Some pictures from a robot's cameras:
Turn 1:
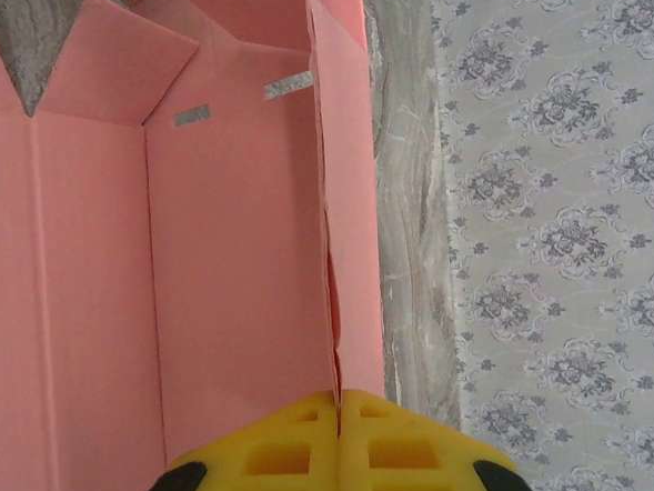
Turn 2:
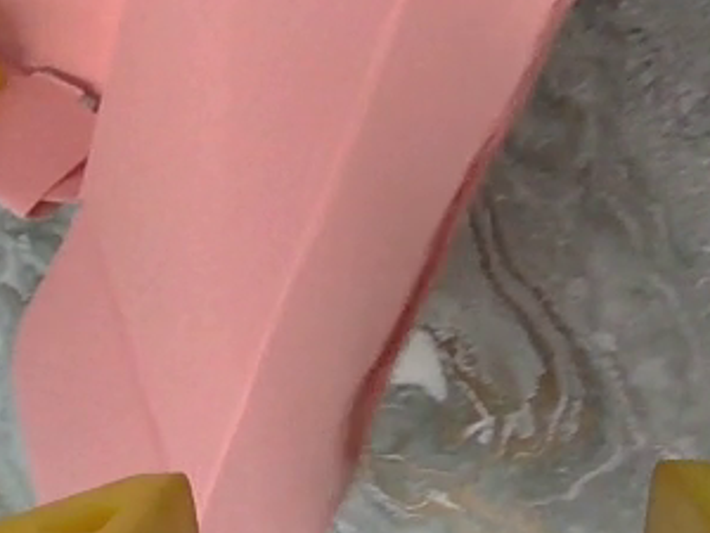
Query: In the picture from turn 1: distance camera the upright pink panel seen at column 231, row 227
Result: 14.9 cm
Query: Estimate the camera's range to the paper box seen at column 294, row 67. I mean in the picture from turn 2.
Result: 13.9 cm
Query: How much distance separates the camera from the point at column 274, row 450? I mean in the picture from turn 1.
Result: 7.2 cm
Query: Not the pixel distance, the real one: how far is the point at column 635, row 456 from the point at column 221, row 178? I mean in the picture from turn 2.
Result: 13.0 cm
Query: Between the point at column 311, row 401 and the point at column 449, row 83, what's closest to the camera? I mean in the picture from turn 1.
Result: the point at column 311, row 401
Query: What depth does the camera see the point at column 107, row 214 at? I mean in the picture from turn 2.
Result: 22.2 cm
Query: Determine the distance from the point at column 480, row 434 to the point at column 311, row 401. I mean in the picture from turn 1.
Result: 41.4 cm
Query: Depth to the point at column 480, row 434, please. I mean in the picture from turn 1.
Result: 43.3 cm
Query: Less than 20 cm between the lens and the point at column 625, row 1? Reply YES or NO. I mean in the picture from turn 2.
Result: NO
